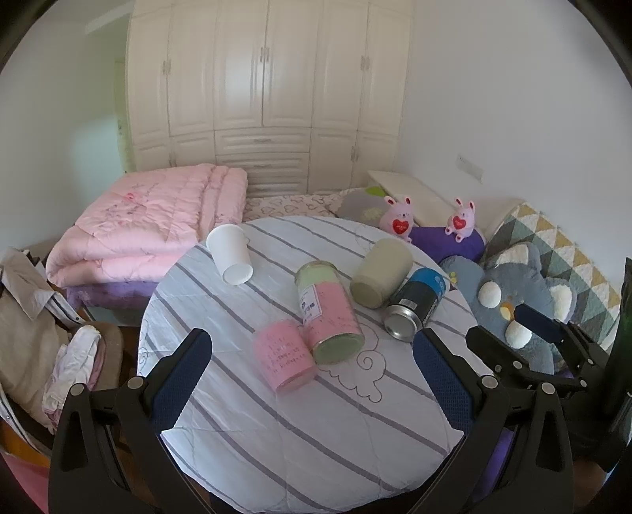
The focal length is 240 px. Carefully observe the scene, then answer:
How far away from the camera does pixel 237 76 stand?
55.84 inches

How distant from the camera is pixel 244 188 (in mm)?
1358

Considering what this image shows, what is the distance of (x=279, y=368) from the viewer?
0.230 metres

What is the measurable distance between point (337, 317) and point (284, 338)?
6.5 cm

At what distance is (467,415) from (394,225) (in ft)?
2.471

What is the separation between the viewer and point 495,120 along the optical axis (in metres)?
0.860

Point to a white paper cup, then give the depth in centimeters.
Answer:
(230,253), 36.8 centimeters

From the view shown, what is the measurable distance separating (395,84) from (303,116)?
2.858ft

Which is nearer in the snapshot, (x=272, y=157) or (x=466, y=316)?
(x=466, y=316)

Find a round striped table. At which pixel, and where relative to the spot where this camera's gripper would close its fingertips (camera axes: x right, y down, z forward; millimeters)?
[300, 446], offset (-11, 161, 70)

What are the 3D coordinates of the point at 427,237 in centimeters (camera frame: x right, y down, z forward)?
(43.4, -8.5, 82.5)

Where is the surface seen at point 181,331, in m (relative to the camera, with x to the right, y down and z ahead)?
(-0.184, 0.102, 0.301)

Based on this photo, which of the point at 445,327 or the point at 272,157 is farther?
the point at 272,157

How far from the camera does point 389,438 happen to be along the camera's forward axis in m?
0.207

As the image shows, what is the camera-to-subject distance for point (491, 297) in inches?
25.22

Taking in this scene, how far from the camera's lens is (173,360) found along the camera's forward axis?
7.6cm

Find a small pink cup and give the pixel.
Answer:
[283, 360]

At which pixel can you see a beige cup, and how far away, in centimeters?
(381, 278), 34.0 centimeters

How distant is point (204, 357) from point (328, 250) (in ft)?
1.299

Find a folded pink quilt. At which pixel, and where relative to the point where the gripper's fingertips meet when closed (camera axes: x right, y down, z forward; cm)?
[150, 221], offset (-65.8, -19.4, 70.7)

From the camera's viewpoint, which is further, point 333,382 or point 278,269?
point 278,269

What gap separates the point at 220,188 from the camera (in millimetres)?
1233
